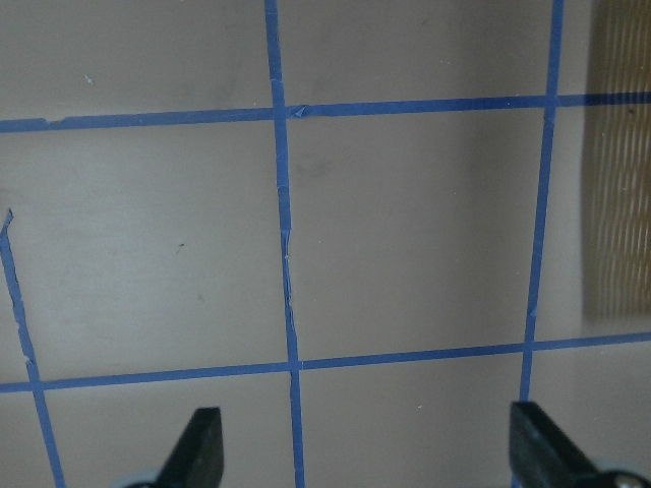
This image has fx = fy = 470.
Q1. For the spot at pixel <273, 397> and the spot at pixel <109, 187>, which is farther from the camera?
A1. spot at pixel <273, 397>

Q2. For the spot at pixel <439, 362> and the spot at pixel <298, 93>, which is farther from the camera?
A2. spot at pixel <439, 362>

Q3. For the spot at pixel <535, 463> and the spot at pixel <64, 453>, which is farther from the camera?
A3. spot at pixel <64, 453>

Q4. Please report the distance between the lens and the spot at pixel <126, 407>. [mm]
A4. 466

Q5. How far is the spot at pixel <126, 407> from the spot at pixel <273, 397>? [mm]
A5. 144

